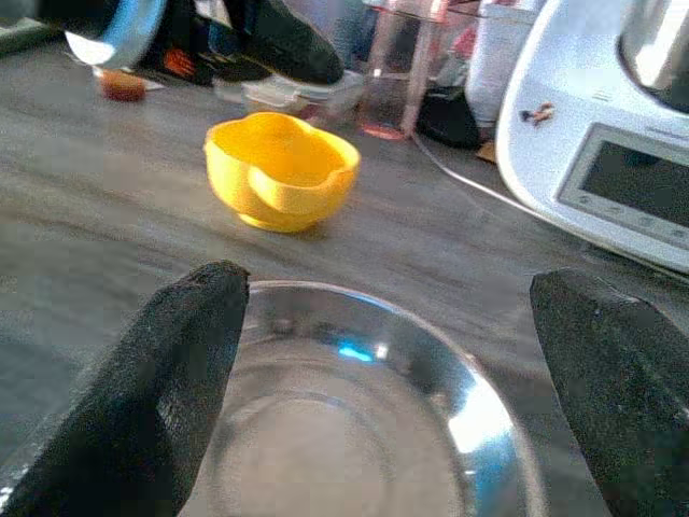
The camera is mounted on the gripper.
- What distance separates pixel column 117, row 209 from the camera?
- 11.8 in
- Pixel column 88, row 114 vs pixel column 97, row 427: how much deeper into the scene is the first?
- 15.2 in
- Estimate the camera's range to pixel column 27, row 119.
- 15.9 in
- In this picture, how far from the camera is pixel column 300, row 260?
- 11.5 in
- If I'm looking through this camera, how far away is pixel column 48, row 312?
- 8.4 in
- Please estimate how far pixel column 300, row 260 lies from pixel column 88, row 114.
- 12.1 in
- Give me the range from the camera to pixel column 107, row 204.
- 12.0 in
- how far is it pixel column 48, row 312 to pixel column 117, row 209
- 4.2 in
